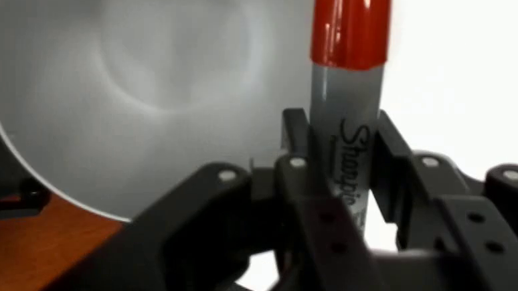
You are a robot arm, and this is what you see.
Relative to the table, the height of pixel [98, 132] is 3.7 centimetres.
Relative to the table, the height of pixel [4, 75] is 6.3 centimetres.
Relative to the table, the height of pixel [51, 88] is 4.2 centimetres.
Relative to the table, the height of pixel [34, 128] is 6.2 centimetres.
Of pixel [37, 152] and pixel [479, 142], pixel [479, 142] is lower.
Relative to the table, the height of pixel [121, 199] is 6.9 centimetres.
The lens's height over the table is 29.2 centimetres.
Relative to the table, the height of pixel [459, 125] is 0.0 centimetres.
